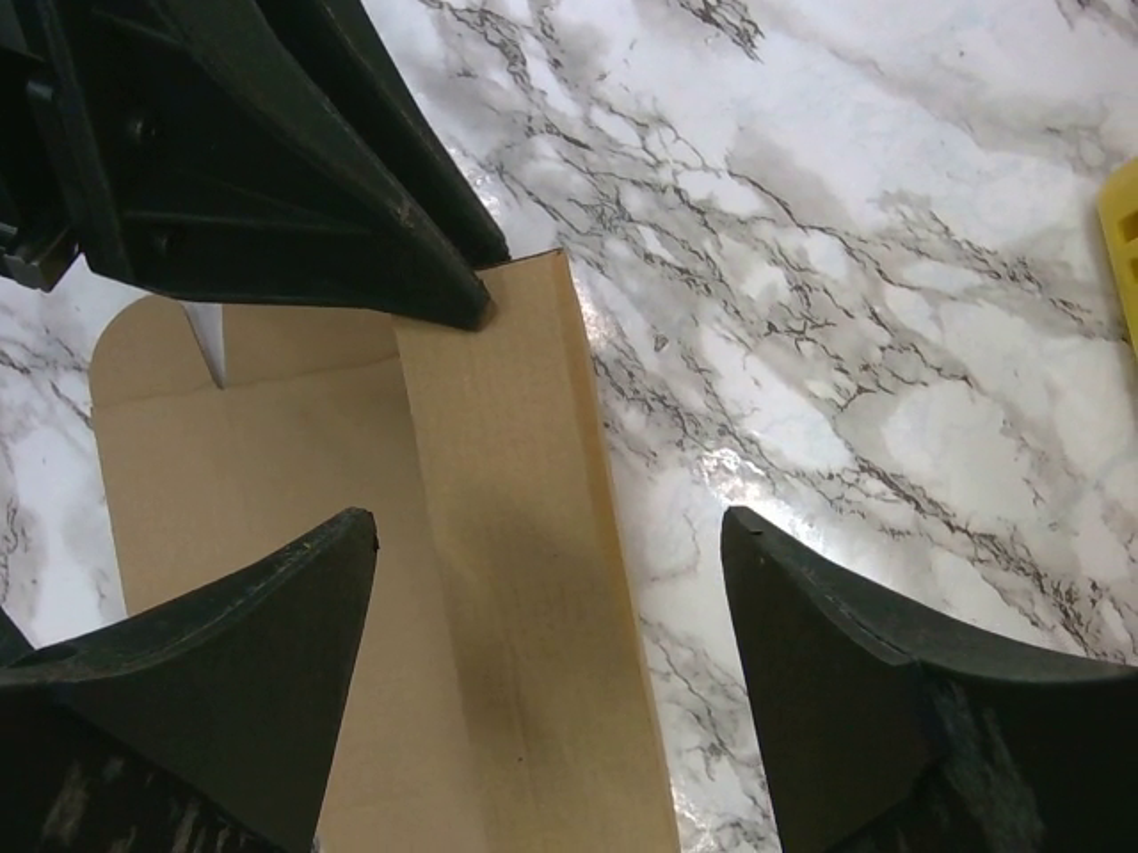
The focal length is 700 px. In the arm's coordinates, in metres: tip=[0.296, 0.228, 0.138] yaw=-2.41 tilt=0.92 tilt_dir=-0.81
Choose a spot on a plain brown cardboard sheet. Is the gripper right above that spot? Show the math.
Plain brown cardboard sheet: at (500, 733)
Where the gripper would land: (555, 512)
Gap right in the picture ≈ -0.015 m
Gap up in the picture ≈ -0.057 m
Picture right, in the arm's axes = (cos(yaw), sin(yaw)) = (cos(-2.41), sin(-2.41)) = (-0.744, -0.668)
Picture up, in the arm's axes = (-sin(yaw), cos(yaw)) = (0.668, -0.744)
Move = gap right × picture right + gap up × picture up = -0.015 × (-0.744, -0.668) + (-0.057) × (0.668, -0.744) = (-0.027, 0.052) m
New position = tip + move = (0.296, 0.228) + (-0.027, 0.052) = (0.269, 0.280) m
Length of the move = √((-0.027)² + 0.052²) = 0.059 m
Lined up (within 0.02 m)? 0.059 ≥ 0.02, so no
